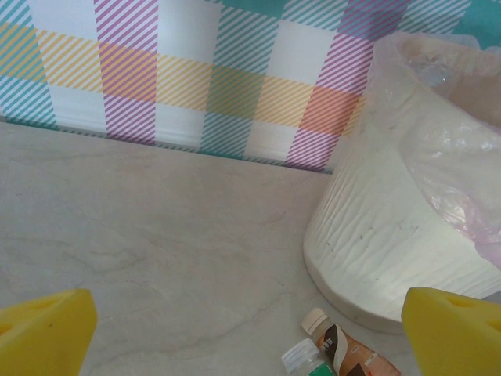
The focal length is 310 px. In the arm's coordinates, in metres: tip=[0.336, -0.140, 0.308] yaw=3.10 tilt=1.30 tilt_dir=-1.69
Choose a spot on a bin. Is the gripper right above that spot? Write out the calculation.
Bin: at (407, 204)
Going straight down, the gripper lands: below the image
Error right in the image ≈ 0.167 m
Error up in the image ≈ 0.148 m
Image right, in the arm's axes = (cos(yaw), sin(yaw)) = (cos(3.10), sin(3.10)) = (-0.999, 0.042)
Image up, in the arm's axes = (-sin(yaw), cos(yaw)) = (-0.042, -0.999)
Move = error right × image right + error up × image up = 0.167 × (-0.999, 0.042) + 0.148 × (-0.042, -0.999) = (-0.173, -0.141) m
Goal = tip + move = (0.336, -0.140) + (-0.173, -0.141) = (0.163, -0.281) m
Length of the move = √((-0.173)² + (-0.141)²) = 0.223 m
Lined up (within 0.02 m)? 0.223 ≥ 0.02, so no
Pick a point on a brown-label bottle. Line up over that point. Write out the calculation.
Brown-label bottle: at (348, 356)
Going straight down, the gripper lands: below the image
Error right in the image ≈ 0.177 m
Error up in the image ≈ 0.079 m
Image right, in the arm's axes = (cos(yaw), sin(yaw)) = (cos(3.10), sin(3.10)) = (-0.999, 0.042)
Image up, in the arm's axes = (-sin(yaw), cos(yaw)) = (-0.042, -0.999)
Move = error right × image right + error up × image up = 0.177 × (-0.999, 0.042) + 0.079 × (-0.042, -0.999) = (-0.180, -0.071) m
Goal = tip + move = (0.336, -0.140) + (-0.180, -0.071) = (0.156, -0.211) m
Length of the move = √((-0.180)² + (-0.071)²) = 0.193 m
Already lined up (within 0.02 m)? 0.193 ≥ 0.02, so no
